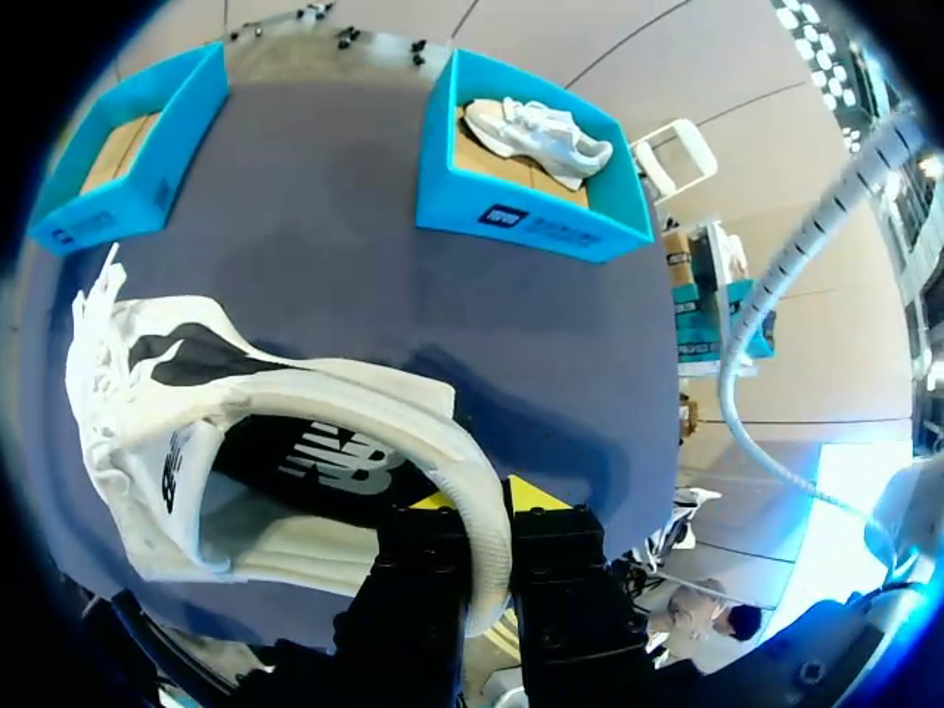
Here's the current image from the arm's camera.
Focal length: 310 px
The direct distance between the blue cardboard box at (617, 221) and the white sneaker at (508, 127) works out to 26.9 centimetres.
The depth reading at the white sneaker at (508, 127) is 41.2 centimetres.
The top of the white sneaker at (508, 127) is 12.0 centimetres above the table.
